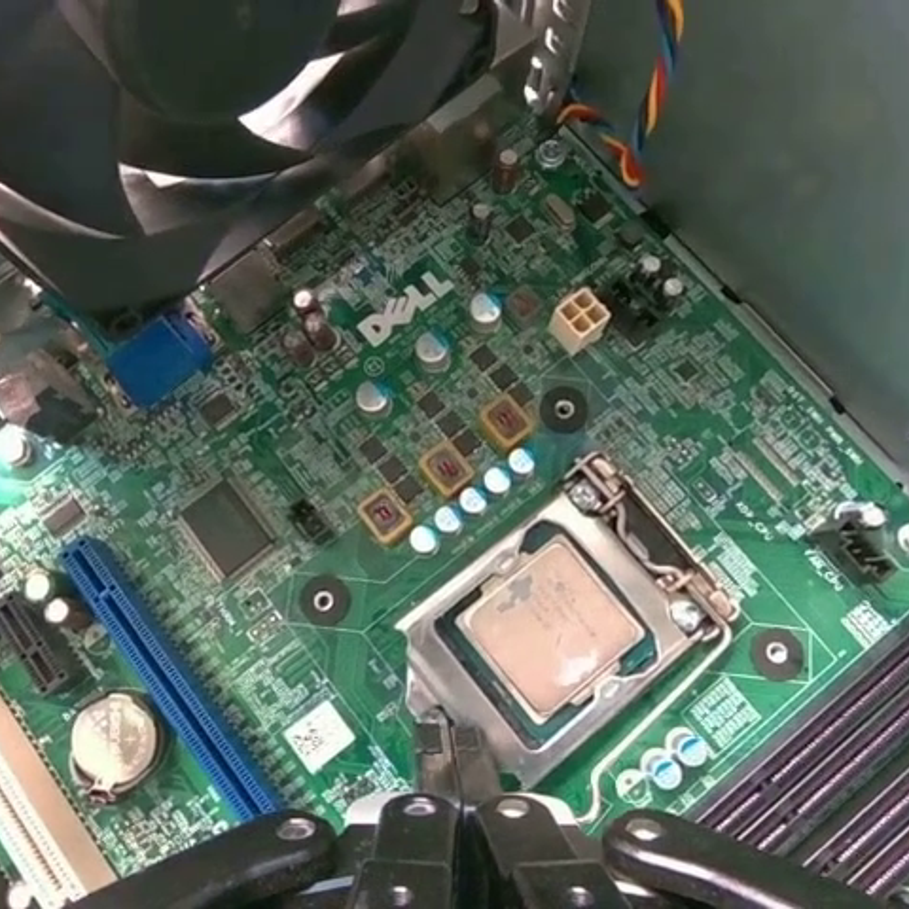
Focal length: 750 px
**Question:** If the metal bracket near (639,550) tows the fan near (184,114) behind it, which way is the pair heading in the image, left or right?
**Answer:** right

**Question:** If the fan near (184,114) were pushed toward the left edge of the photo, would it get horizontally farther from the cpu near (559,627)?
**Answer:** yes

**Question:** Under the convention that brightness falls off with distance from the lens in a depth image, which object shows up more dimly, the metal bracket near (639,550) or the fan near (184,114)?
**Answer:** the metal bracket

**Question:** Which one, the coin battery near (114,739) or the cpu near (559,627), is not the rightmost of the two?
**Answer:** the coin battery

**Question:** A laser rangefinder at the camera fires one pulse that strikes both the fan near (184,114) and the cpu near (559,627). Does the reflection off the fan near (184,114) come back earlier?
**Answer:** yes

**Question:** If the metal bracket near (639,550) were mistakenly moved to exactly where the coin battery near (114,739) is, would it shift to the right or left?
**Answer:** left

